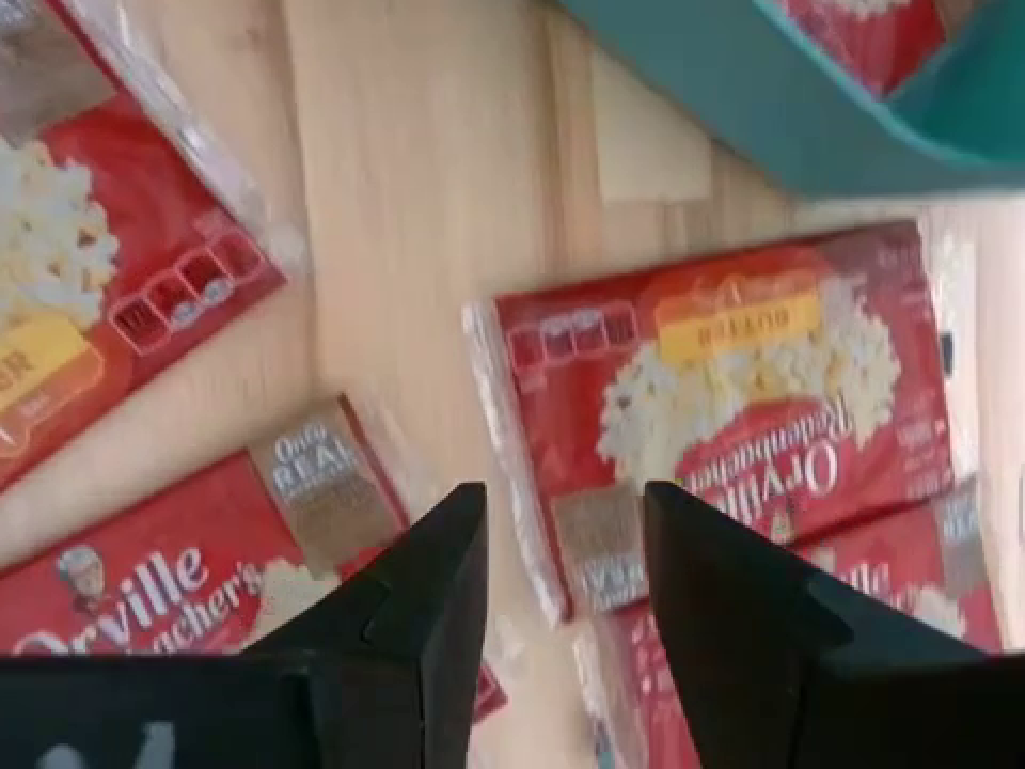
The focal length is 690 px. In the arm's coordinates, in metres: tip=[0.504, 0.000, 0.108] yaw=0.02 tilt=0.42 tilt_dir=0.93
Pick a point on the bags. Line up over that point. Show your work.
Bags: pixel (767, 396)
Spot straight below the gripper: (447, 438)
Error right in the picture ≈ 0.111 m
Error up in the picture ≈ 0.013 m
Picture right, in the arm's axes = (cos(yaw), sin(yaw)) = (cos(0.02), sin(0.02)) = (1.000, 0.020)
Picture up, in the arm's axes = (-sin(yaw), cos(yaw)) = (-0.020, 1.000)
Move = error right · picture right + error up · picture up = 0.111 · (1.000, 0.020) + 0.013 · (-0.020, 1.000) = (0.111, 0.015) m
Target = tip + move = (0.504, 0.000) + (0.111, 0.015) = (0.615, 0.015) m
Distance to move = √(0.111² + 0.015²) = 0.112 m
Lined up before moving (within 0.02 m)? 0.112 ≥ 0.02, so no
